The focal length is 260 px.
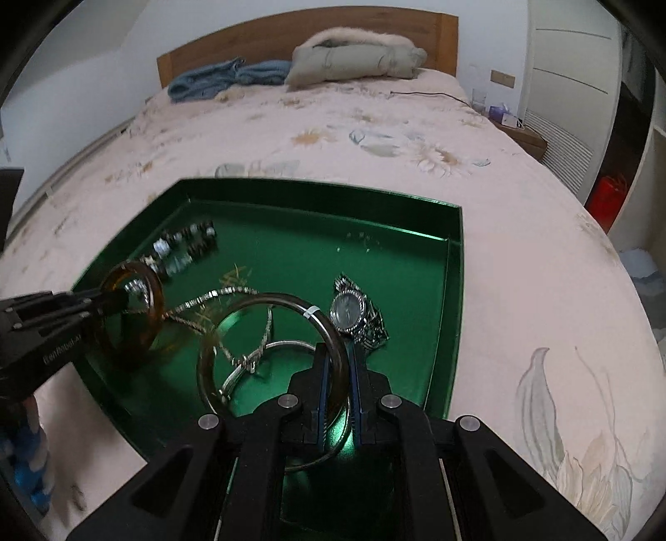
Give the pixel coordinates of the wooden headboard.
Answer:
(291, 33)

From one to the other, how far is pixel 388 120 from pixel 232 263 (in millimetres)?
456

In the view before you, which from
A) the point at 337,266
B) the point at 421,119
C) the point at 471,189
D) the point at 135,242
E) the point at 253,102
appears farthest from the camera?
the point at 253,102

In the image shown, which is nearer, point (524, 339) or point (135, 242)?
point (524, 339)

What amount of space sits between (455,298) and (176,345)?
17.3cm

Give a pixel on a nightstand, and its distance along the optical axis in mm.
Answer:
[520, 133], 848 mm

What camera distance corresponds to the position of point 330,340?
0.372 ft

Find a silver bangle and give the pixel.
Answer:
(287, 344)

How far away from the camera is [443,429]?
0.068 m

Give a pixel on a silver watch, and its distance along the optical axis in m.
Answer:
(353, 312), 0.138 m

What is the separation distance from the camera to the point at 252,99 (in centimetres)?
78.8

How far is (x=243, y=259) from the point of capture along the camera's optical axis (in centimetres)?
18.9

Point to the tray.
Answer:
(453, 291)

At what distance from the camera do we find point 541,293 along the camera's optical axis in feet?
0.488

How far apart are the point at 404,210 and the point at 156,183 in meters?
0.386

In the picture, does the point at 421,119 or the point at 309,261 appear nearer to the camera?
the point at 309,261

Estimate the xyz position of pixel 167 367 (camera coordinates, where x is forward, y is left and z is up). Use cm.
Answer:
(13.1, 10.9, -5.4)

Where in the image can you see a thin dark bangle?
(266, 297)

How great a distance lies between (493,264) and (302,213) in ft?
0.547

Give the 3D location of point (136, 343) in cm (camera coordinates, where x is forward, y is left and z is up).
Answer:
(12.7, 13.3, -3.9)

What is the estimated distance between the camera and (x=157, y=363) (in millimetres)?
132

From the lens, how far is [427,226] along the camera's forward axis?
0.191 m

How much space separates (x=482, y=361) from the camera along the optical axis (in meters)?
0.122
